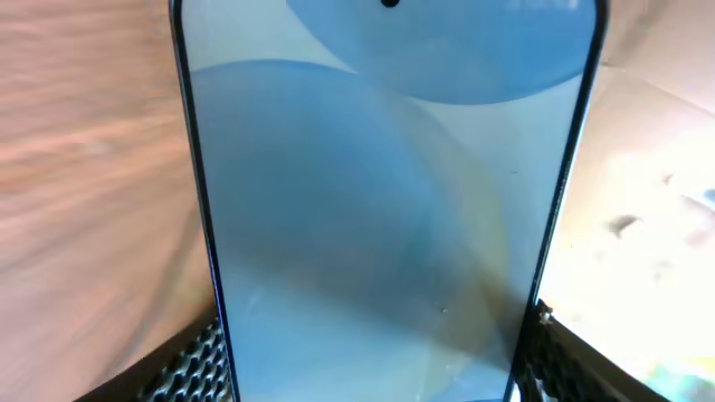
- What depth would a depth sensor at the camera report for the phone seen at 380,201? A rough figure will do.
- Roughly 0.08 m.
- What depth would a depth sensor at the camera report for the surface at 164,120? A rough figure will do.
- Roughly 0.27 m.
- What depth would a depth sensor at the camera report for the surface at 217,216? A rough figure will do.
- Roughly 0.08 m.
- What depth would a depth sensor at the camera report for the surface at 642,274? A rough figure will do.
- Roughly 0.93 m.
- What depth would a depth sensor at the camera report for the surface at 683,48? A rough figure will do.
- Roughly 0.70 m.
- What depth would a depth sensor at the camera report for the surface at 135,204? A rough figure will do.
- Roughly 0.29 m.
